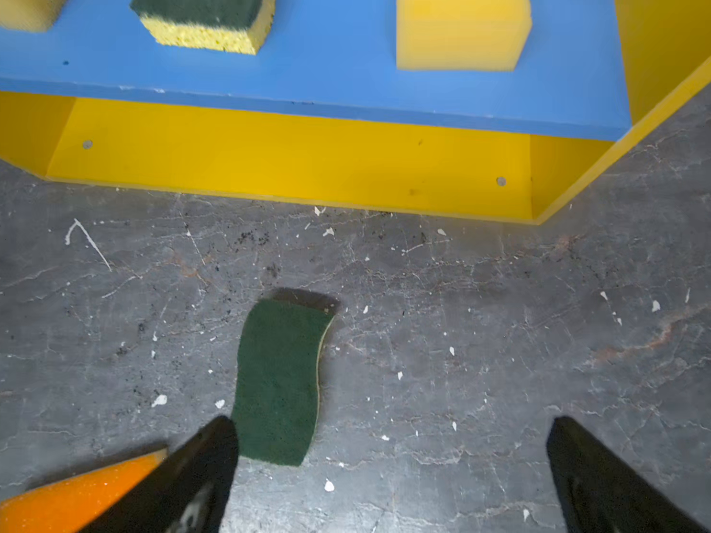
- Could you tell me whether the dark-green sponge @ [275, 408] would fit into a gap 1 inch wide? Answer yes or no.
- No
- Give me the direct distance from the dark-green sponge @ [275, 408] to the wavy sponge @ [202, 3].
- 10.2 inches
- For my depth test, please say which of the dark-green sponge @ [275, 408] and the yellow sponge @ [463, 15] is the farther object.
- The dark-green sponge
